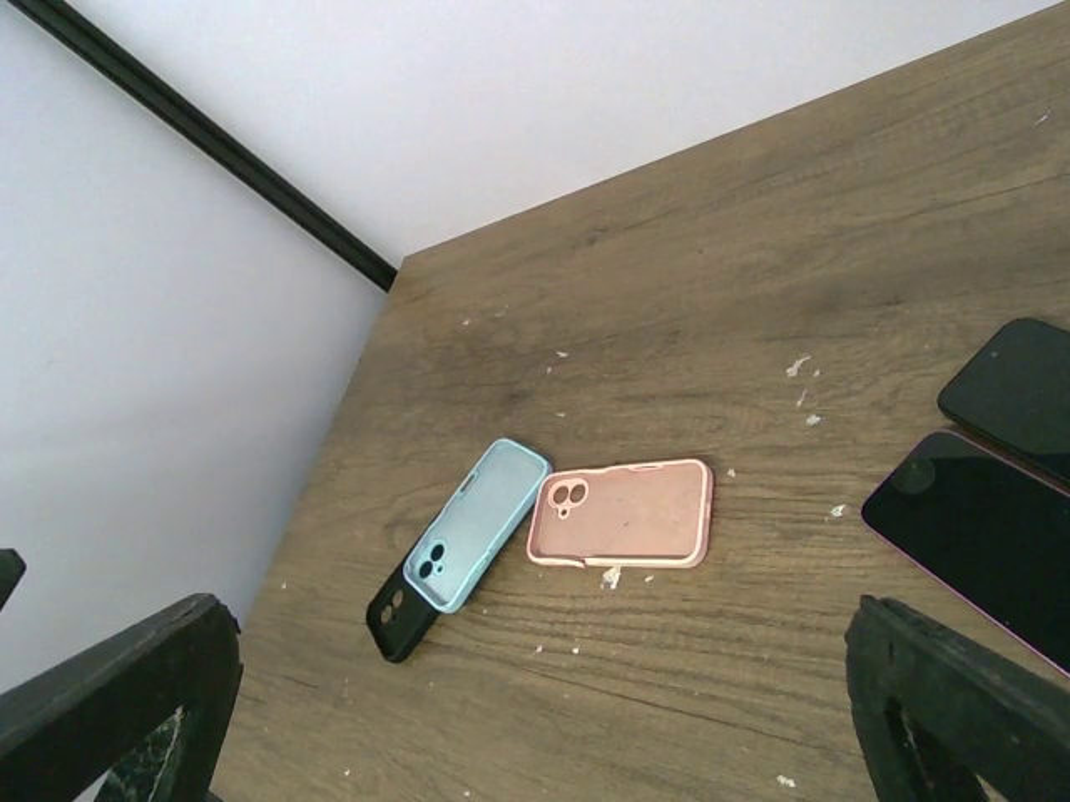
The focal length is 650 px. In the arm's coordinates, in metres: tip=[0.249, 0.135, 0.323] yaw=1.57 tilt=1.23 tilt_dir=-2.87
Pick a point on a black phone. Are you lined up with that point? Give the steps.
Black phone: pixel (1008, 396)
Where the gripper would land, going straight down: below the picture
Offset right in the picture ≈ 0.094 m
Offset up in the picture ≈ 0.196 m
Picture right, in the arm's axes = (cos(yaw), sin(yaw)) = (cos(1.57), sin(1.57)) = (0.001, 1.000)
Picture up, in the arm's axes = (-sin(yaw), cos(yaw)) = (-1.000, 0.001)
Move = offset right * picture right + offset up * picture up = 0.094 * (0.001, 1.000) + 0.196 * (-1.000, 0.001) = (-0.196, 0.094) m
Target = tip + move = (0.249, 0.135) + (-0.196, 0.094) = (0.053, 0.229) m
Length of the move = sqrt((-0.196)^2 + 0.094^2) = 0.217 m
Lined up (within 0.02 m)? 0.217 >= 0.02, so no
